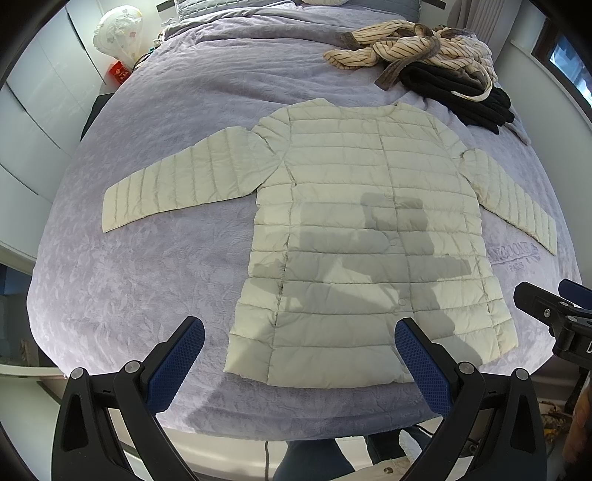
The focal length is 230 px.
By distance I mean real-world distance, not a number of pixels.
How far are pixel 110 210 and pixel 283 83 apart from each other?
1.780 ft

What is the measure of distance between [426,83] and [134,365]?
30.20 inches

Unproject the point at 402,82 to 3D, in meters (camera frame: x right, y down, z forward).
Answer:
(0.300, -0.485, 0.466)

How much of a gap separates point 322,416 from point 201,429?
18.7cm

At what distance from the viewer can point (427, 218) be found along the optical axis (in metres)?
0.332

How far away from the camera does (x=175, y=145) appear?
17.45 inches

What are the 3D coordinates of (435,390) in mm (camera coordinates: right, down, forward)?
(52, 52, 62)

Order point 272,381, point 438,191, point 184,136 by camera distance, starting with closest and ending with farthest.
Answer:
point 272,381 → point 438,191 → point 184,136

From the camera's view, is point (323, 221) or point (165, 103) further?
point (165, 103)

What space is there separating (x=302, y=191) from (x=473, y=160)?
0.394 m

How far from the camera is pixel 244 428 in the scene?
0.817ft

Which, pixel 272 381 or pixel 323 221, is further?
pixel 323 221

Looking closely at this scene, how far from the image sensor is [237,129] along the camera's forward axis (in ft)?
1.309

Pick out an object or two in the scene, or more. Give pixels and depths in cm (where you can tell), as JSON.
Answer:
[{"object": "cream quilted puffer jacket", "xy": [355, 207], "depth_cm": 34.3}, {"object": "white bag", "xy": [118, 33]}, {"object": "lavender bed cover", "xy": [147, 278], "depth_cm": 33.0}, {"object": "black garment", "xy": [439, 89], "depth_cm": 42.6}]

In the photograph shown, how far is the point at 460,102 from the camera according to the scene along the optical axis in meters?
0.424

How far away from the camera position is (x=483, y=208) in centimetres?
35.6

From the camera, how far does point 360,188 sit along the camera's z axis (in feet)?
1.163

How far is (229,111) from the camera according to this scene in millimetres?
472
